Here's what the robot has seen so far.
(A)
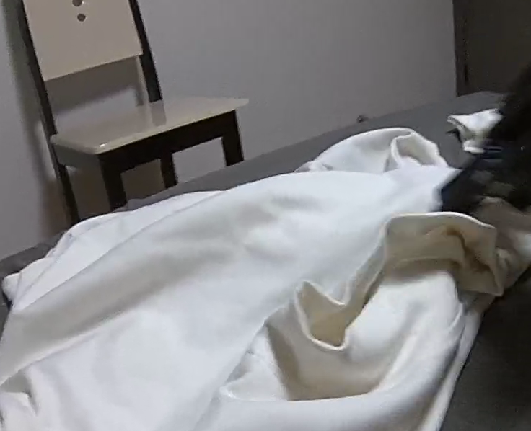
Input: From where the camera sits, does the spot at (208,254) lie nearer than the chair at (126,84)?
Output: yep
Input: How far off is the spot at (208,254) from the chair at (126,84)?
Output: 140.5 centimetres
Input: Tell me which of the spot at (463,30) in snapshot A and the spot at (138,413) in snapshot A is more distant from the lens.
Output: the spot at (463,30) in snapshot A
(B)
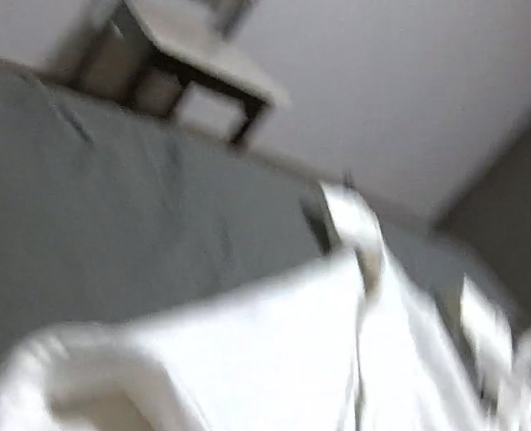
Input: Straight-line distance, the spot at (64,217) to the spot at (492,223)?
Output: 242.9 centimetres
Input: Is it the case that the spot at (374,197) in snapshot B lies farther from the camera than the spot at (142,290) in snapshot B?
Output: yep
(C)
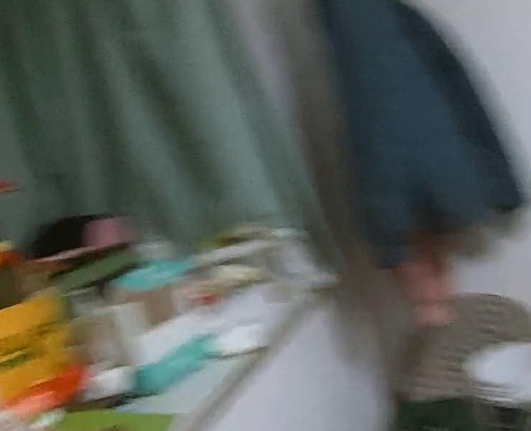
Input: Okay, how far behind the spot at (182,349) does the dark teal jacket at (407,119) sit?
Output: 28.9 centimetres
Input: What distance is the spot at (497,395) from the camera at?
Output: 120.8 centimetres
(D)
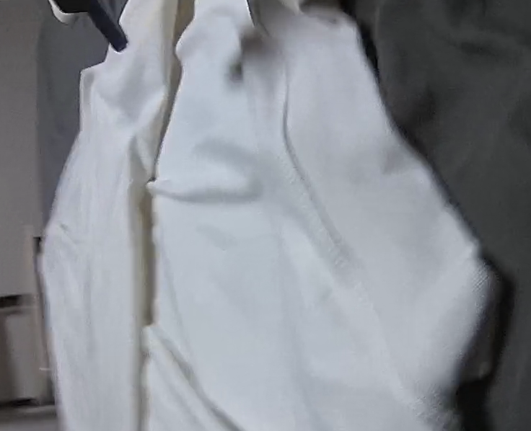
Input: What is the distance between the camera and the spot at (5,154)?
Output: 188.7 centimetres
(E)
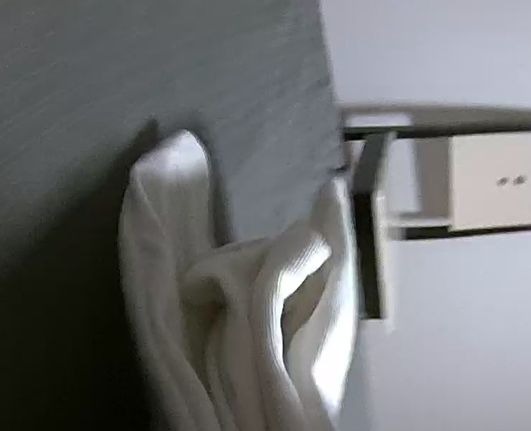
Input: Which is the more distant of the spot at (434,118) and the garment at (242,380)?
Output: the spot at (434,118)
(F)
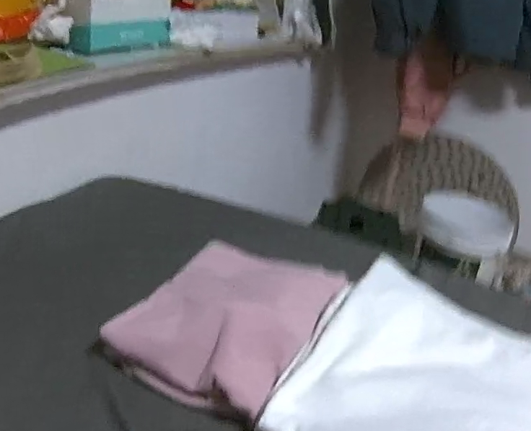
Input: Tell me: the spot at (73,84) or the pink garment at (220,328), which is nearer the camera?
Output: the pink garment at (220,328)
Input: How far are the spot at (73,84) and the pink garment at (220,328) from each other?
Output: 40.2 centimetres
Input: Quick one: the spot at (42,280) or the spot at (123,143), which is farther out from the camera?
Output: the spot at (123,143)
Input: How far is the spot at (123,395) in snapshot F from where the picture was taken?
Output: 36.1 centimetres
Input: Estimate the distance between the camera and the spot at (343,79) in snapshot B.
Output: 195.3 centimetres
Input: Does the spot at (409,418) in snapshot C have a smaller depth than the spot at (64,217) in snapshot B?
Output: nope
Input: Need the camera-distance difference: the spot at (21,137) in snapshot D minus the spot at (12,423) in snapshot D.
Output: 45.0 centimetres
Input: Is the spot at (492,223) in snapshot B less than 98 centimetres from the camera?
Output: nope
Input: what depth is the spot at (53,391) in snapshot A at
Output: 23.8 centimetres
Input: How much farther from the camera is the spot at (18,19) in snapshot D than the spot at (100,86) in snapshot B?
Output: 59.6 centimetres
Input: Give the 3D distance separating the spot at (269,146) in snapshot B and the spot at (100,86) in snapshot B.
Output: 70.2 centimetres
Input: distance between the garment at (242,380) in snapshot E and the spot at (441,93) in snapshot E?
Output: 149.0 centimetres
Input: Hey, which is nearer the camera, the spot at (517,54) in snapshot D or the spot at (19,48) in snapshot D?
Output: the spot at (517,54) in snapshot D
